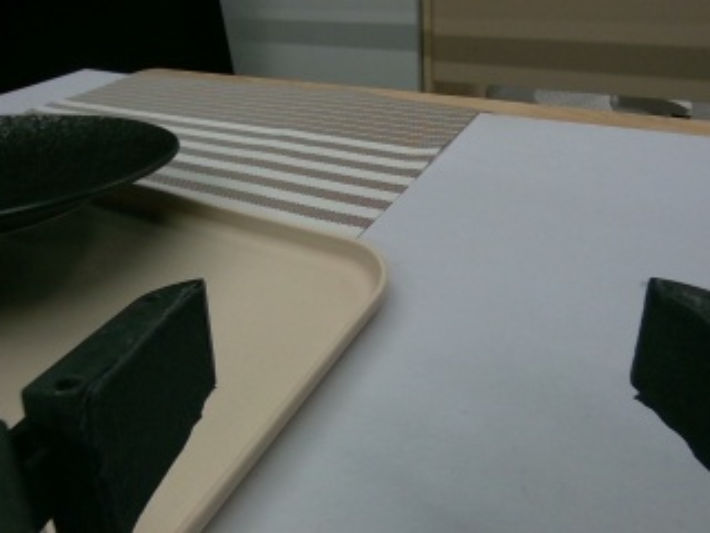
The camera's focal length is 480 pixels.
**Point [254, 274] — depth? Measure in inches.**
Approximately 9.7 in.

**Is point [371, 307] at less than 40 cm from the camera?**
yes

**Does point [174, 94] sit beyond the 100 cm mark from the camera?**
no

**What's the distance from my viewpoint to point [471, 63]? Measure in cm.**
It's 137.9 cm away.

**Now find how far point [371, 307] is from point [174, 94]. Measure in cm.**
Roughly 43.3 cm in a straight line.

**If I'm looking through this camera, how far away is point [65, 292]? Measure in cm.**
It's roughly 24.9 cm from the lens.

